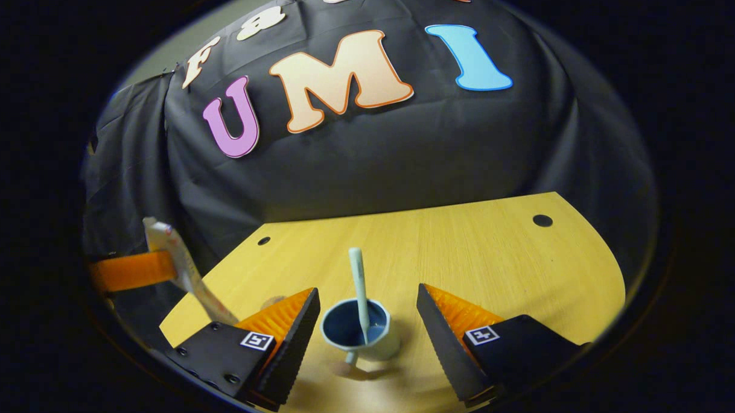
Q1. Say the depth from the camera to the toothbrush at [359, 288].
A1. Roughly 19.6 centimeters from the viewpoint.

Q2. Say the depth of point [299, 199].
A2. Roughly 63.5 centimeters from the viewpoint.

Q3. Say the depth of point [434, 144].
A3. Roughly 45.7 centimeters from the viewpoint.

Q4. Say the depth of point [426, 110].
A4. Roughly 41.9 centimeters from the viewpoint.

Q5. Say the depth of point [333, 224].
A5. Roughly 60.9 centimeters from the viewpoint.

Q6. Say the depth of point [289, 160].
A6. Roughly 56.6 centimeters from the viewpoint.

